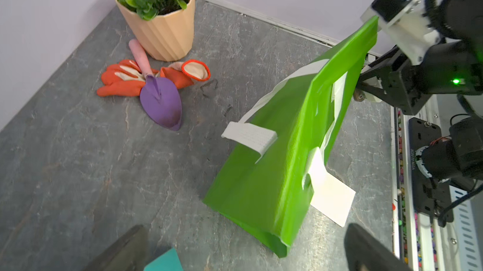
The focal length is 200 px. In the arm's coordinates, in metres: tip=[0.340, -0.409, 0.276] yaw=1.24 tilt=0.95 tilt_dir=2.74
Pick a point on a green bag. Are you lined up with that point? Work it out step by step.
Green bag: pixel (262, 182)
Where the gripper would land if it went straight down: (227, 234)
Offset right in the image ≈ 0.022 m
Offset up in the image ≈ 0.035 m
Image right, in the arm's axes = (cos(yaw), sin(yaw)) = (cos(1.24), sin(1.24)) = (0.325, 0.946)
Image up, in the arm's axes = (-sin(yaw), cos(yaw)) = (-0.946, 0.325)
Move = offset right * image right + offset up * image up = 0.022 * (0.325, 0.946) + 0.035 * (-0.946, 0.325) = (-0.026, 0.032) m
Target = tip + move = (0.340, -0.409) + (-0.026, 0.032) = (0.314, -0.377) m
Distance to move = sqrt((-0.026)^2 + 0.032^2) = 0.041 m
Lined up (within 0.02 m)? 0.041 >= 0.02, so no
